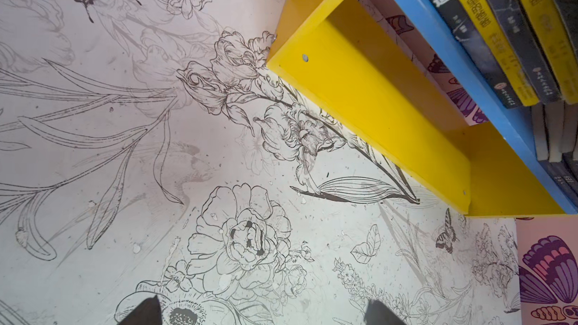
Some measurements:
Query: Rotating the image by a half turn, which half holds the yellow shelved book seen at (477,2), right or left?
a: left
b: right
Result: a: left
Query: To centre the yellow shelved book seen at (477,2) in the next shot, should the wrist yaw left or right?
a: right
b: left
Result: a: right
